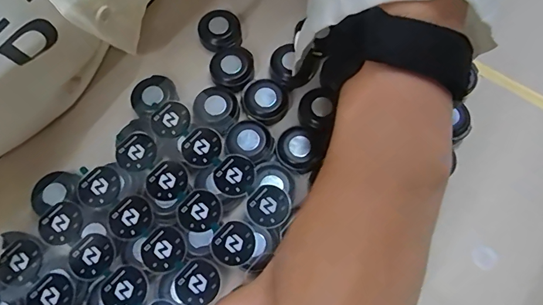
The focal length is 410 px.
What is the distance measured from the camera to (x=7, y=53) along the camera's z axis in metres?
0.20

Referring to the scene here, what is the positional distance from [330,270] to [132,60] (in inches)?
8.04

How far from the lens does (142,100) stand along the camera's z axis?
26.0cm

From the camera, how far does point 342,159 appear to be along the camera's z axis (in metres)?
0.17

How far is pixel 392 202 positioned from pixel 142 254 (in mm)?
144

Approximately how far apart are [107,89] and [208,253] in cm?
13.2

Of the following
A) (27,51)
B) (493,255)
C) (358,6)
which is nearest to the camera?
(358,6)

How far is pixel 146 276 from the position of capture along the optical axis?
22.3 cm

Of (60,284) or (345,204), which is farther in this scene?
(60,284)

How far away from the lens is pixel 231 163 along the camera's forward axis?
245 millimetres

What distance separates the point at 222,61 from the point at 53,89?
0.11 metres

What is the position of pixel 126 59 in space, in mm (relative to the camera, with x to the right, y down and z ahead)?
(-99, -64, 278)

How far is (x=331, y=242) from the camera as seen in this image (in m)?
0.15

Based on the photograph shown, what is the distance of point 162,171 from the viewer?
0.24 meters

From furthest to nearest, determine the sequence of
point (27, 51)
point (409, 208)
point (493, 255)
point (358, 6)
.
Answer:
point (493, 255) > point (27, 51) > point (358, 6) > point (409, 208)

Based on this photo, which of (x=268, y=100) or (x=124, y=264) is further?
(x=268, y=100)

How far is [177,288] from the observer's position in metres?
0.22

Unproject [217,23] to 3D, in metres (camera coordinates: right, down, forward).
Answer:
(-0.037, -0.089, 0.280)

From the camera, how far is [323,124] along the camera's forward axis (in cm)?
25.6

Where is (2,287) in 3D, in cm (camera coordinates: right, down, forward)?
(-14.7, 7.4, 22.1)

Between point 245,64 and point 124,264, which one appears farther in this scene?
point 245,64

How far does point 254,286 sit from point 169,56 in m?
0.18
